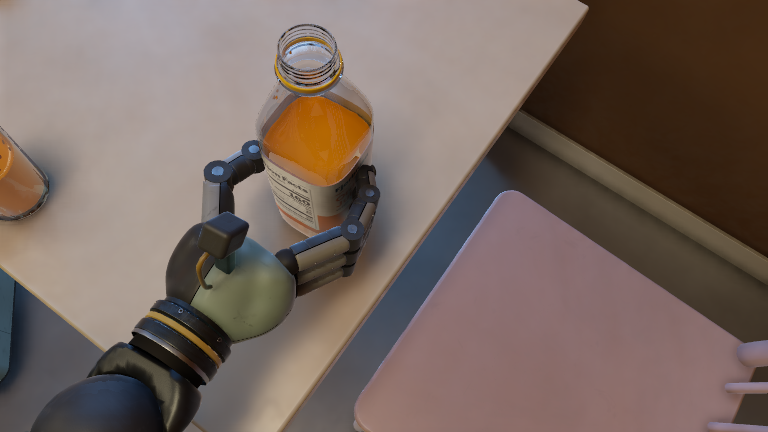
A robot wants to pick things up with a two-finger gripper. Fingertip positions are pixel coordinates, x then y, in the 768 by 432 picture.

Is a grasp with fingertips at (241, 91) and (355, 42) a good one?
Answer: Yes

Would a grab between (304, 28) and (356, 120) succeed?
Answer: Yes

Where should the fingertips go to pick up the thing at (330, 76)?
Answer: [[259, 79], [359, 70]]

